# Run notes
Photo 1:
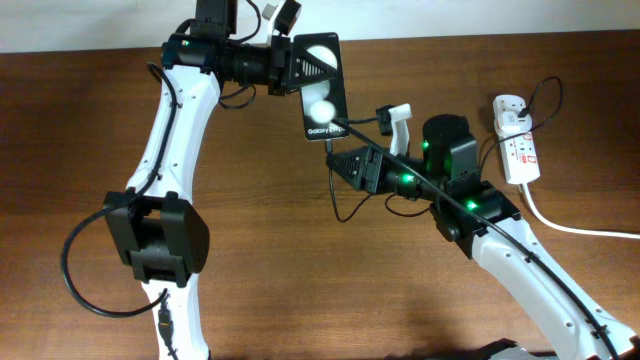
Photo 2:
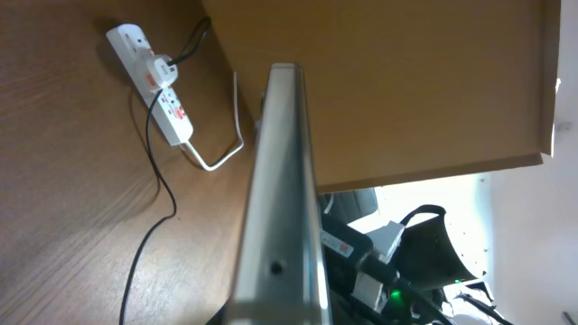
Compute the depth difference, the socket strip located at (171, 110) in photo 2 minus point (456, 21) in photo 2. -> -16.2 cm
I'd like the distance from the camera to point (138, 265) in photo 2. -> 40.7 cm
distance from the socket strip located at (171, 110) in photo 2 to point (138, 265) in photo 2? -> 25.9 cm
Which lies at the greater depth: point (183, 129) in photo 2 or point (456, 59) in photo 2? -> point (456, 59) in photo 2
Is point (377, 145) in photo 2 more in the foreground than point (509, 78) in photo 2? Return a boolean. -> false
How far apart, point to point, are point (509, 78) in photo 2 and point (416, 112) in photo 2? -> 22.2 cm
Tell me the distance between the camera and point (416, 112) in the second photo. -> 80.3 cm
